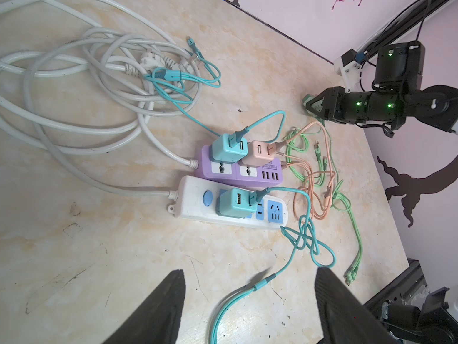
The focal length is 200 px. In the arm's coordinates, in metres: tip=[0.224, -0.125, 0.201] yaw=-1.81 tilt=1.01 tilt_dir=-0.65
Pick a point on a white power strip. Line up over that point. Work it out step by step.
White power strip: at (195, 204)
Spot straight below the gripper: (162, 272)
Error right in the picture ≈ 0.025 m
Error up in the picture ≈ 0.076 m
Picture right, in the arm's axes = (cos(yaw), sin(yaw)) = (cos(-1.81), sin(-1.81)) = (-0.237, -0.972)
Picture up, in the arm's axes = (-sin(yaw), cos(yaw)) = (0.972, -0.237)
Move = error right × picture right + error up × picture up = 0.025 × (-0.237, -0.972) + 0.076 × (0.972, -0.237) = (0.068, -0.042) m
Target = tip + move = (0.224, -0.125) + (0.068, -0.042) = (0.292, -0.167) m
Length of the move = √(0.068² + (-0.042)²) = 0.080 m
Lined up before moving (within 0.02 m)? 0.080 ≥ 0.02, so no
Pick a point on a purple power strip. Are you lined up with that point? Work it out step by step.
Purple power strip: at (235, 174)
Spot straight below the gripper: (162, 272)
Error right in the picture ≈ 0.082 m
Error up in the picture ≈ 0.128 m
Picture right, in the arm's axes = (cos(yaw), sin(yaw)) = (cos(-1.81), sin(-1.81)) = (-0.237, -0.972)
Picture up, in the arm's axes = (-sin(yaw), cos(yaw)) = (0.972, -0.237)
Move = error right × picture right + error up × picture up = 0.082 × (-0.237, -0.972) + 0.128 × (0.972, -0.237) = (0.105, -0.110) m
Target = tip + move = (0.224, -0.125) + (0.105, -0.110) = (0.329, -0.235) m
Length of the move = √(0.105² + (-0.110)²) = 0.152 m
Lined up (within 0.02 m)? 0.152 ≥ 0.02, so no
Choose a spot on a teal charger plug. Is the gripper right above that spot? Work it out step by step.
Teal charger plug: at (229, 147)
Spot straight below the gripper: (162, 272)
Error right in the picture ≈ 0.047 m
Error up in the picture ≈ 0.140 m
Picture right, in the arm's axes = (cos(yaw), sin(yaw)) = (cos(-1.81), sin(-1.81)) = (-0.237, -0.972)
Picture up, in the arm's axes = (-sin(yaw), cos(yaw)) = (0.972, -0.237)
Move = error right × picture right + error up × picture up = 0.047 × (-0.237, -0.972) + 0.140 × (0.972, -0.237) = (0.125, -0.079) m
Target = tip + move = (0.224, -0.125) + (0.125, -0.079) = (0.349, -0.204) m
Length of the move = √(0.125² + (-0.079)²) = 0.148 m
Lined up (within 0.02 m)? 0.148 ≥ 0.02, so no
